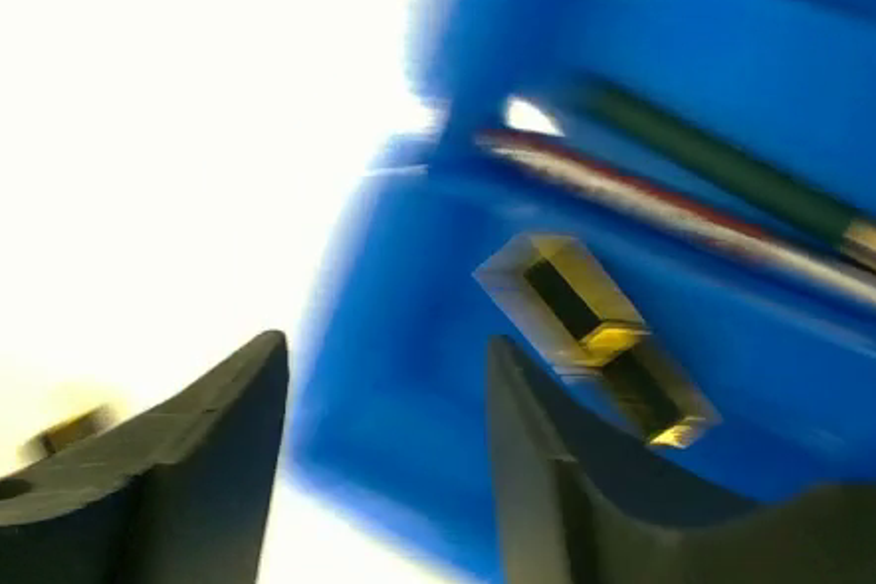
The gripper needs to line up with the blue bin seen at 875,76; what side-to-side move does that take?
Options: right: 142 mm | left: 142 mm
right: 142 mm
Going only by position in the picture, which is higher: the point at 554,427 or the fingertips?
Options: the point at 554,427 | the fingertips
the fingertips
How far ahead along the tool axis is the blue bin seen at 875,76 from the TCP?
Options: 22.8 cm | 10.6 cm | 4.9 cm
10.6 cm
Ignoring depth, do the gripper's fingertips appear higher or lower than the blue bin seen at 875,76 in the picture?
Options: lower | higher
lower
